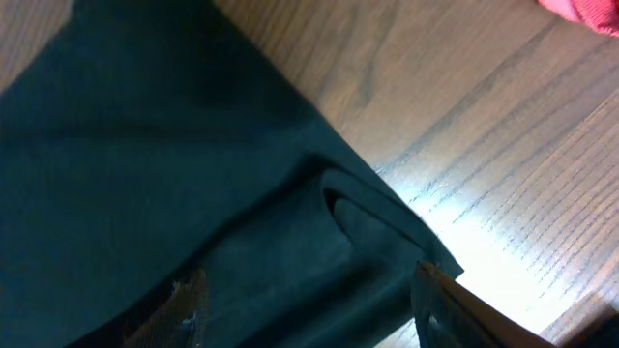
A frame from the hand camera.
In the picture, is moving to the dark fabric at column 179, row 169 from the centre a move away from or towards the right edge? Away from.
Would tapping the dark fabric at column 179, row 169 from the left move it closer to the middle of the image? Yes.
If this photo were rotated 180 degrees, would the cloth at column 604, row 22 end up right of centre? No.
